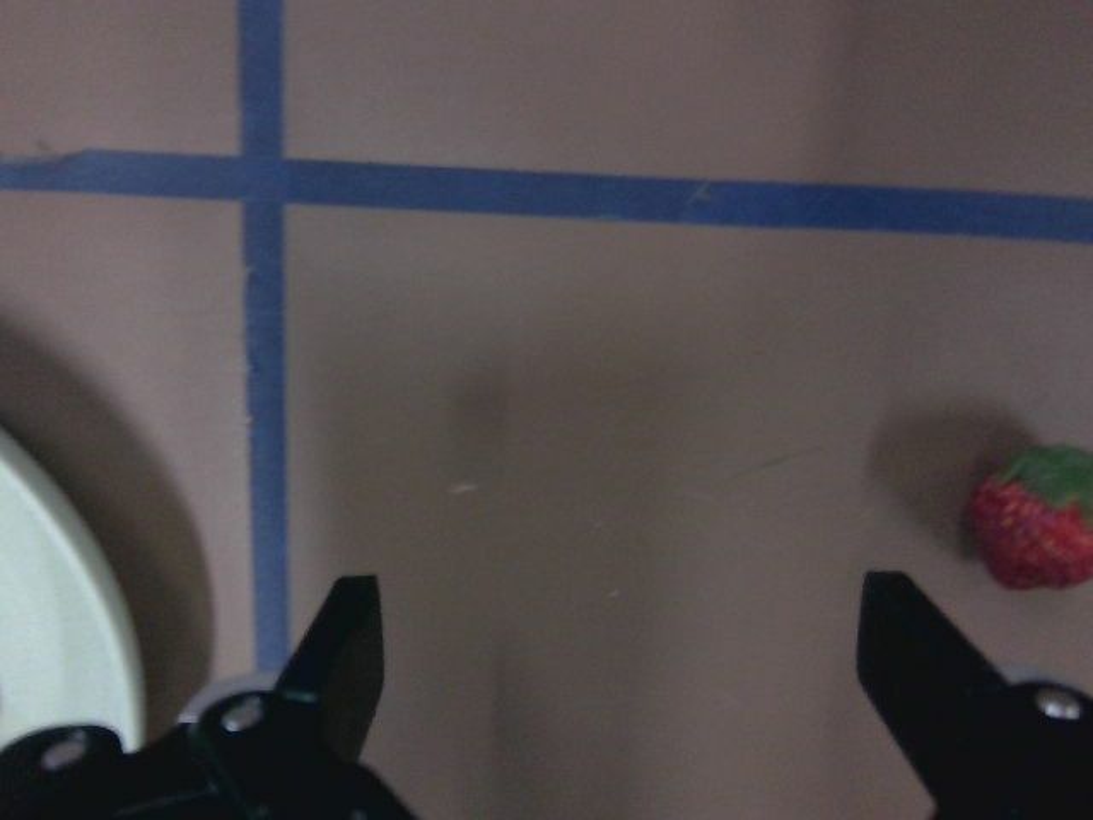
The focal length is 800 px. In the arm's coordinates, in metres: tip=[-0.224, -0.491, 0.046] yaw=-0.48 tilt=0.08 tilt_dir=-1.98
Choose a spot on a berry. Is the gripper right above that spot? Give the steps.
Berry: pixel (1032, 521)
Where the gripper would land: (608, 505)
Offset right in the picture: about 0.094 m
Offset up in the picture: about 0.006 m, after correcting for the viewing angle (in raw pixels, the point is below the landing spot)
Picture right, in the arm's axes = (cos(yaw), sin(yaw)) = (cos(-0.48), sin(-0.48)) = (0.887, -0.462)
Picture up, in the arm's axes = (-sin(yaw), cos(yaw)) = (0.462, 0.887)
Move = offset right * picture right + offset up * picture up = 0.094 * (0.887, -0.462) + 0.006 * (0.462, 0.887) = (0.086, -0.038) m
New position = tip + move = (-0.224, -0.491) + (0.086, -0.038) = (-0.138, -0.529) m
Length of the move = sqrt(0.086^2 + (-0.038)^2) = 0.094 m
Lined up (within 0.02 m)? 0.094 >= 0.02, so no
